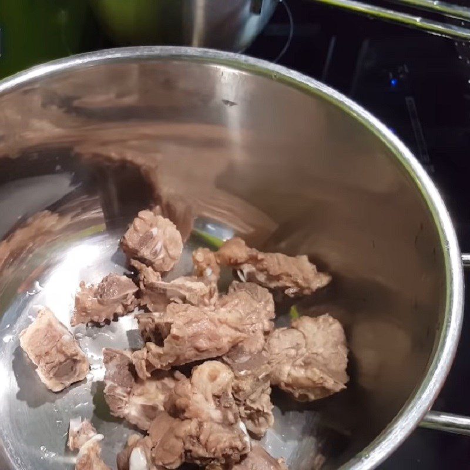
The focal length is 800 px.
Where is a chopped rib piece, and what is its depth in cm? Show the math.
Location: (202, 328)
Opposite edges: (132, 356), (273, 302)
Size in pixels = √((273 − 132)² + (356 − 302)²) = 151 px
Real size ≈ 6.5 cm
Distance from the camera = focal length × real size ÷ size in pixels = 800 × 6.5 ÷ 151 = 34.4 cm
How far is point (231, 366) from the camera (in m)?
0.347
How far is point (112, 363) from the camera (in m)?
0.354
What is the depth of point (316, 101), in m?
0.344
